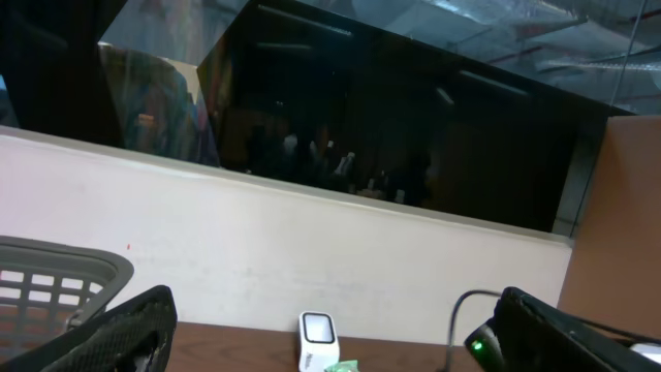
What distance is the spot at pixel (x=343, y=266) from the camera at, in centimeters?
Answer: 87.5 cm
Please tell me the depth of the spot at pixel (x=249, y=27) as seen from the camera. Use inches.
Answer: 31.0 in
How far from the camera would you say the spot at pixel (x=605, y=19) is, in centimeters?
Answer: 103.7 cm
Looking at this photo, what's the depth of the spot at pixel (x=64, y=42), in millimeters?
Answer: 704 mm
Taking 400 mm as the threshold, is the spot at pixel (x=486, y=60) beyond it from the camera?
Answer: Yes
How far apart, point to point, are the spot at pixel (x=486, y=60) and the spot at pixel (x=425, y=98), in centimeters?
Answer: 22.5 cm
